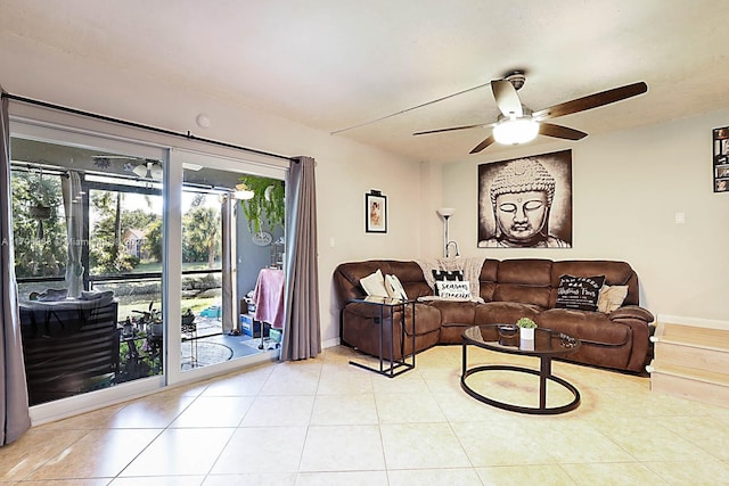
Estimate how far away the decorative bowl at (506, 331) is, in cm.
298.4
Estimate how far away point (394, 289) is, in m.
4.355
